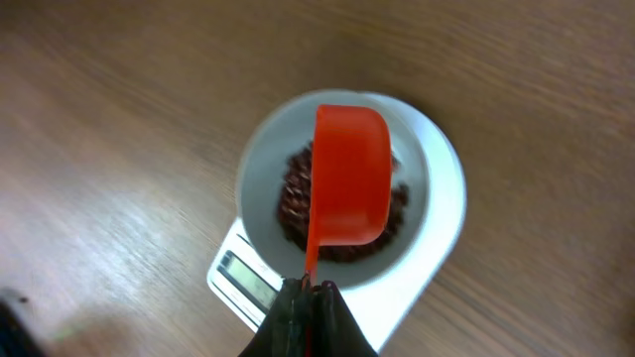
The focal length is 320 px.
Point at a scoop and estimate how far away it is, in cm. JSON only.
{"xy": [351, 170], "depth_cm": 10.3}
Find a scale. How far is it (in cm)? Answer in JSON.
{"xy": [245, 283], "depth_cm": 27.8}
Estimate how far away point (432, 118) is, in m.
0.260
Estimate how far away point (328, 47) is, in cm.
30.1
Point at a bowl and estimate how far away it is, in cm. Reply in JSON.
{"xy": [283, 135], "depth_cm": 22.2}
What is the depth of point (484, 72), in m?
0.251
